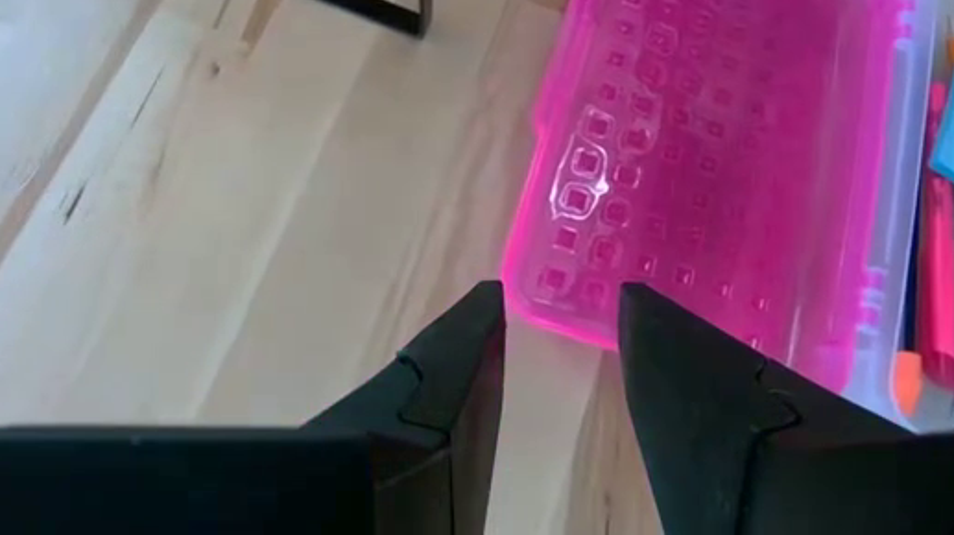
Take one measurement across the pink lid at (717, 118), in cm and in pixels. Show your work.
Real size ≈ 14.4 cm
Edge pixels: (541, 87), (882, 148)
Size in the image = √((882 - 541)² + (148 - 87)²) = 346 px
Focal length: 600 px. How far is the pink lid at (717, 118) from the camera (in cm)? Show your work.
Depth = focal length × real size / size in the image = 600 × 14.4 / 346 = 25.0 cm
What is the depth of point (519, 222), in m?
0.24
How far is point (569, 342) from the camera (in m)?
0.24
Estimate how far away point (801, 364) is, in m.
0.24
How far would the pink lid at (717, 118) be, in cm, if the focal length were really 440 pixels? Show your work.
Depth = focal length × real size / size in the image = 440 × 14.4 / 346 = 18.3 cm
